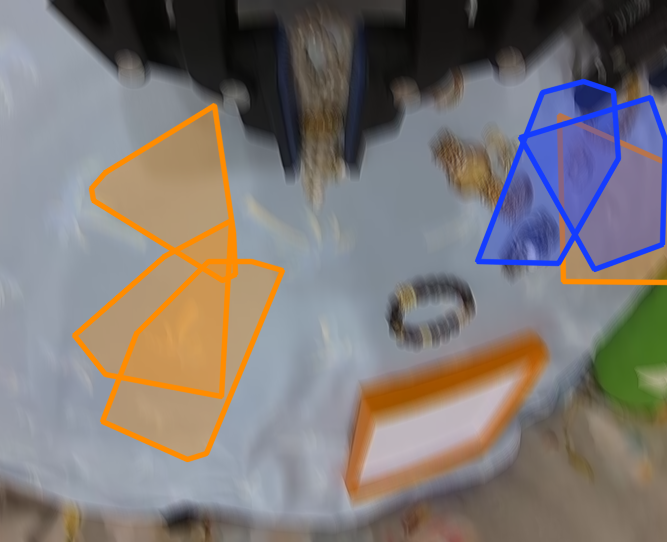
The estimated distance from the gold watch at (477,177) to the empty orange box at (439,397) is 0.19 meters.
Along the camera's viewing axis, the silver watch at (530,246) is 0.19 meters out.
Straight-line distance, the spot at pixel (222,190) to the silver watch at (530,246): 0.18 meters.
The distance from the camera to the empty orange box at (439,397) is 0.27 meters.
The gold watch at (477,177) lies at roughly 0.15 meters from the camera.
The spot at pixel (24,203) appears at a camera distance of 0.10 meters.
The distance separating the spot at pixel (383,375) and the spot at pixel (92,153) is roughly 0.24 meters.
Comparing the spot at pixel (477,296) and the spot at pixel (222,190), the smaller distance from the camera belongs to the spot at pixel (222,190).
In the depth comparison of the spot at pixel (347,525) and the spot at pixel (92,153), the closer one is the spot at pixel (92,153).
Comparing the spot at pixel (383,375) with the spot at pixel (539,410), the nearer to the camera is the spot at pixel (383,375).
